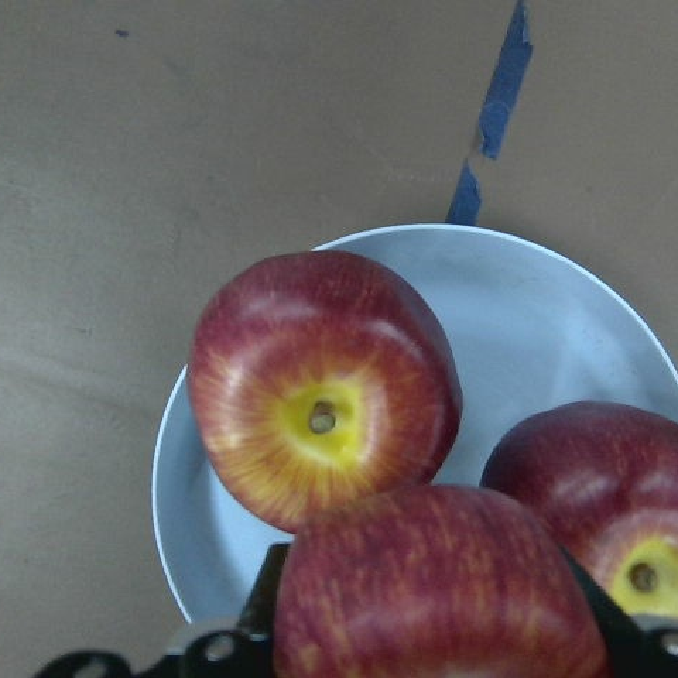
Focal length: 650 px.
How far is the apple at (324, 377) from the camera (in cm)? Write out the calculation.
Real size ≈ 6.7 cm
Edges: (198, 425), (444, 333)
Size in pixels = sqrt((444 - 198)^2 + (425 - 333)^2) = 263 px
Depth = focal length * real size / size in pixels = 650 * 6.7 / 263 = 16.6 cm
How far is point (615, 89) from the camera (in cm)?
21.6
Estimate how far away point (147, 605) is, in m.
0.244
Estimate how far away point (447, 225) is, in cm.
20.2
